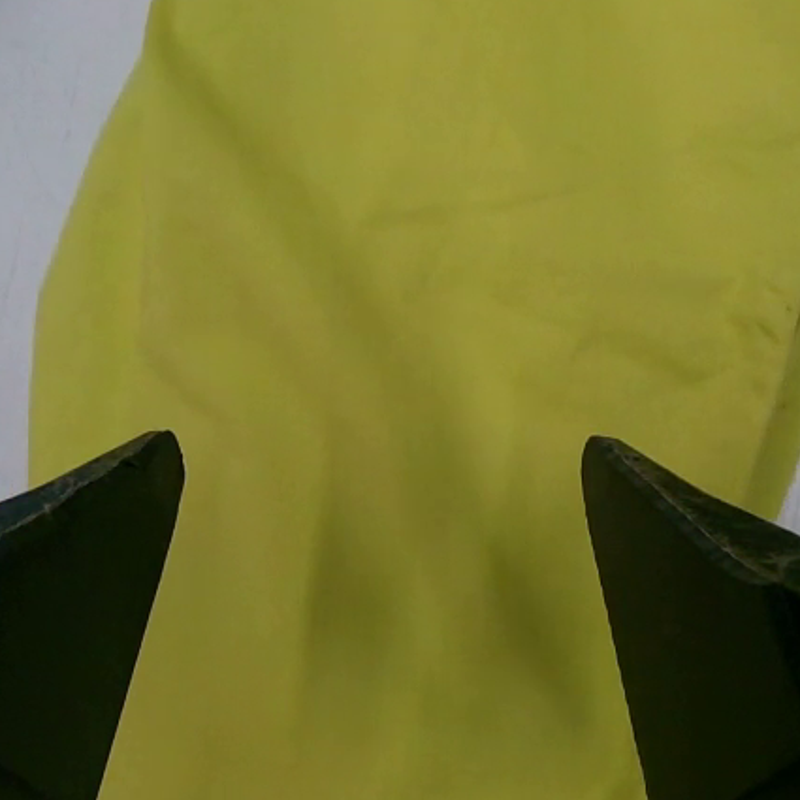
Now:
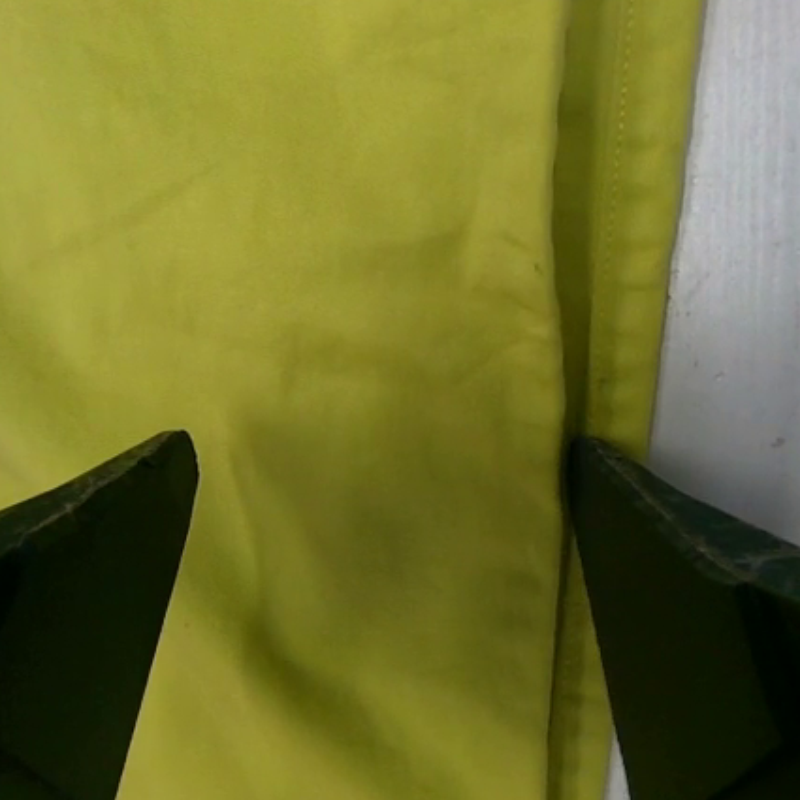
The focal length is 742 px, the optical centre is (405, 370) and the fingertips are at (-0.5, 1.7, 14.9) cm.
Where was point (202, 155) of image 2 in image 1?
[562, 179]
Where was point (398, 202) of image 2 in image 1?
[698, 247]
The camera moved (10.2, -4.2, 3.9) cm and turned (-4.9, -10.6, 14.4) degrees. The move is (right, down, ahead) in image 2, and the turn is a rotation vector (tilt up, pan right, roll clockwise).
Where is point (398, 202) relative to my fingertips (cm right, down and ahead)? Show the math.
Same point in image 1: (698, 247)
Lens distortion: small
Without the rotation = (698, 247) rotated by (4.9, 10.6, -14.4) degrees = (824, 70)
Parallax in x = 824 - 398 = 426 px
Pixels from centre = 824 - 405 = 419 px
Depth = (focal length · move right - pixels from centre · move ahead) / parallax = (742 · 10.2 - 419 · 3.9) / 426 = (7568.4 - 1634.1) / 426 = 5934.3 / 426 = 13.9 cm
Right of the camera = (x - centre x) · depth / focal length = (398 - 405) · 13.9 / 742 = -0.1 cm
Down from the camera = (y - centre y) · depth / focal length = (202 - 370) · 13.9 / 742 = -3.1 cm
From the fingertips = (right, down, depth) - fingertips = (-0.1, -3.1, 13.9) - (-0.5, 1.7, 14.9) = (0.4, -4.8, -1.0) cm
Between the fingers? no
